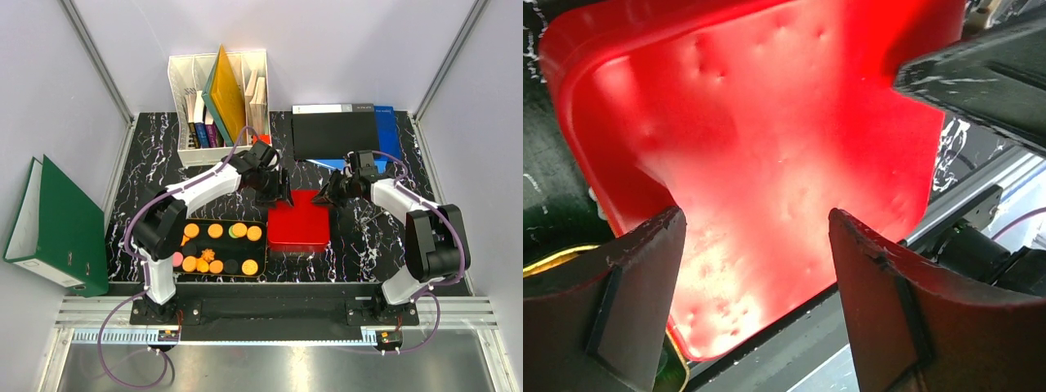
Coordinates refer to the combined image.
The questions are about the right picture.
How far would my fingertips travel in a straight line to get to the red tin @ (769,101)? roughly 1.7 inches
